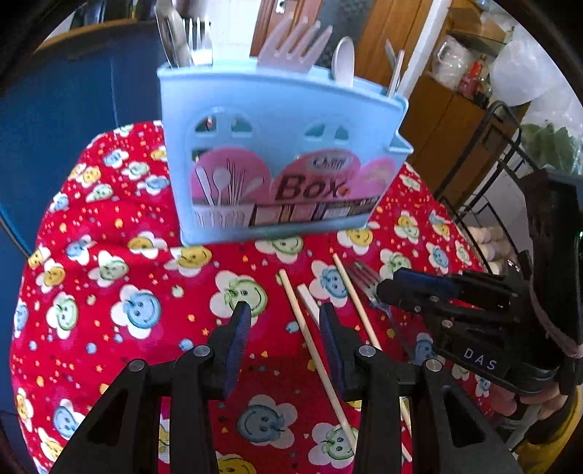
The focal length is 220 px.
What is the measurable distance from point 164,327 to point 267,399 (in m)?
0.08

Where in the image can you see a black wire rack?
(490, 180)

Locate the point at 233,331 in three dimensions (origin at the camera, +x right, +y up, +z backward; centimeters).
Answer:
(-2.3, -3.5, -9.0)

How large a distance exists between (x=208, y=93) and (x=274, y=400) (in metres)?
0.18

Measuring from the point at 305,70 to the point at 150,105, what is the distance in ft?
2.97

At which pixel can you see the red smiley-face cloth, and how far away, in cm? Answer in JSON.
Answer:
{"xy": [109, 292], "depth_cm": 12.6}

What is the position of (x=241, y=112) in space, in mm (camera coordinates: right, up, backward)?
(-23, 69, -97)

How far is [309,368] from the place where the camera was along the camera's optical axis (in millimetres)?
136

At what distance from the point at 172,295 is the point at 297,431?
0.401 feet

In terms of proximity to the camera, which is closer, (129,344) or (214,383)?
(214,383)

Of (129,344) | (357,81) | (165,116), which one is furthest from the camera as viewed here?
(357,81)

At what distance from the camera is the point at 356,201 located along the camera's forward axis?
0.18 meters

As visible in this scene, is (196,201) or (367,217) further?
(367,217)

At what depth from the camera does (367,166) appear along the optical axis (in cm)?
15.2

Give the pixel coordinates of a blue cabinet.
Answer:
[73,109]

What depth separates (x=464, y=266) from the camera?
0.750 feet

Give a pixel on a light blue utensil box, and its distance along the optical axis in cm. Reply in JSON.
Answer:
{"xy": [277, 160], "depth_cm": 12.5}

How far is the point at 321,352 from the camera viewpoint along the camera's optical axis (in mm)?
142

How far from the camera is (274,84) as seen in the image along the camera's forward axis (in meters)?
0.09

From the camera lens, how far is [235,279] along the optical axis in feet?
0.50

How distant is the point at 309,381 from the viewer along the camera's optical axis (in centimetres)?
13.0
